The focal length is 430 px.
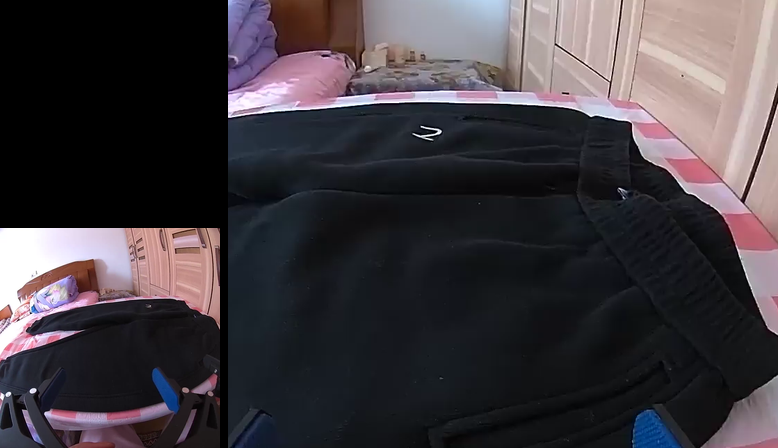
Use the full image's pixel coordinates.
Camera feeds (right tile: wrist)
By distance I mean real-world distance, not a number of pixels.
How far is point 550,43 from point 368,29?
973 mm

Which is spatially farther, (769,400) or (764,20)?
(764,20)

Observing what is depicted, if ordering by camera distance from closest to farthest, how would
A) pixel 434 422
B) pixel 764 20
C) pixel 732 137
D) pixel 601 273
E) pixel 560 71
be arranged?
pixel 434 422, pixel 601 273, pixel 764 20, pixel 732 137, pixel 560 71

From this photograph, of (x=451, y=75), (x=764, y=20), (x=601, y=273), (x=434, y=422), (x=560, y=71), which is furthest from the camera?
(x=451, y=75)

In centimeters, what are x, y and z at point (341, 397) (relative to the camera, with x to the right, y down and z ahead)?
(-7.6, 8.1, 18.0)

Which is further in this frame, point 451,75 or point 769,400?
point 451,75

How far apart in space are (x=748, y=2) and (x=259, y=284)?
514 millimetres

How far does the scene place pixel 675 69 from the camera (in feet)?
1.727

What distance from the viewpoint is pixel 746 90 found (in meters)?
0.388

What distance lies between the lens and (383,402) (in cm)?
18.0

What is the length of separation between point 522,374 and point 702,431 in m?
0.095

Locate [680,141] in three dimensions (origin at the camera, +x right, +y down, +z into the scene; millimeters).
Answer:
(227, -111, 513)

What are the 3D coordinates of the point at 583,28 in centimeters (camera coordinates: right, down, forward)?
(18.1, -42.7, 85.5)

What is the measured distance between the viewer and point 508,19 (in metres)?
1.729

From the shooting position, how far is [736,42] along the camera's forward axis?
389 mm

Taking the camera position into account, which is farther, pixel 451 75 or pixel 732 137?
pixel 451 75

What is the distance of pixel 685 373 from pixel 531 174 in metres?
0.189

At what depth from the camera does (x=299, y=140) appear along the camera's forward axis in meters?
0.416

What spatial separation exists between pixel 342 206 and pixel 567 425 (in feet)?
0.700

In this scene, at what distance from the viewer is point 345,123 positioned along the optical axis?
0.458m

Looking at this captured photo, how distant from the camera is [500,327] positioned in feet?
0.731

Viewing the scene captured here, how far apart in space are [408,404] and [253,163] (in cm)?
26.0

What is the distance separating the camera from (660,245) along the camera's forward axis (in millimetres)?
255
